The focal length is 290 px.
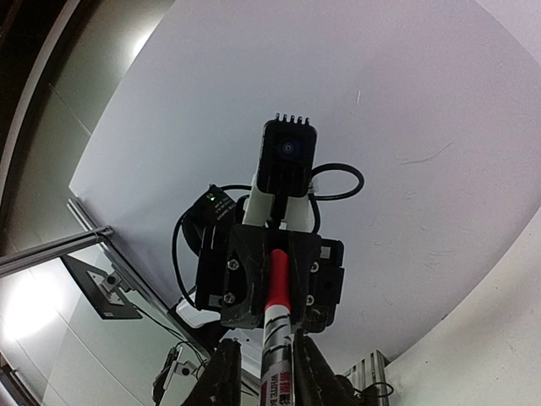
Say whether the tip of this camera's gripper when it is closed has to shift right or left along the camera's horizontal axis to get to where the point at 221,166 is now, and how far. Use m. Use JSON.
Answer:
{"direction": "left", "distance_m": 0.093}

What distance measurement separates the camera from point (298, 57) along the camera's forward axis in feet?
1.782

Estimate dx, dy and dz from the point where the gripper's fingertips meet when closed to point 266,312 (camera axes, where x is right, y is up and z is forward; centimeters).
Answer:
(-0.1, 0.8, 1.5)

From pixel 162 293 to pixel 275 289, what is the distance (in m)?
0.688

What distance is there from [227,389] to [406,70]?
1.983 ft

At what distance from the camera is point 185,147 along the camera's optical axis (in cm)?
63.4

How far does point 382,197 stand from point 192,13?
0.598 metres

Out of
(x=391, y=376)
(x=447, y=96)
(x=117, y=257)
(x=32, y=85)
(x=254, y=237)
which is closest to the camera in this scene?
(x=254, y=237)

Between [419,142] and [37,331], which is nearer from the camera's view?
[419,142]

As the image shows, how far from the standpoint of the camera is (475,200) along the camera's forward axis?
486 mm

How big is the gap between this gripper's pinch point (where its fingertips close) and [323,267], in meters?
0.113

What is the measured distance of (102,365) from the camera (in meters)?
1.358

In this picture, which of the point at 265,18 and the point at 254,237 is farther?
the point at 265,18

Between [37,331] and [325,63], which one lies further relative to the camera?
[37,331]

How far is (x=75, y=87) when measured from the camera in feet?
3.707

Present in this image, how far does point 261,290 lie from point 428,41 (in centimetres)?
60.8

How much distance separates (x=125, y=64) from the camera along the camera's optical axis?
104.3 centimetres

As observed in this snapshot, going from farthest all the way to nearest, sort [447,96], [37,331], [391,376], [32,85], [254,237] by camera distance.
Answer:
[37,331], [32,85], [391,376], [447,96], [254,237]

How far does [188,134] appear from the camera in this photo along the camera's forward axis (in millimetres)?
627

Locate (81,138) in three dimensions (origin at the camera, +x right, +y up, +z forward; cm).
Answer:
(-85.2, 30.4, 115.7)

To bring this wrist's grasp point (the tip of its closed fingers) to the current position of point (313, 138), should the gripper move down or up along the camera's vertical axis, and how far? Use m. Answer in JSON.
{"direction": "up", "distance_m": 0.094}

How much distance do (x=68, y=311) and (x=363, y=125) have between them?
5.780 feet

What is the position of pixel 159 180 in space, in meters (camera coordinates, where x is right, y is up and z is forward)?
(-0.250, 0.054, 0.665)

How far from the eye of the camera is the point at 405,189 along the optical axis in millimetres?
528

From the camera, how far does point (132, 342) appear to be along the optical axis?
123.5 cm

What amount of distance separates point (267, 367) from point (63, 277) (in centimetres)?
170.2

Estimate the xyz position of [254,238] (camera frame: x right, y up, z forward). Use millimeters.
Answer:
(-5, -20, 162)
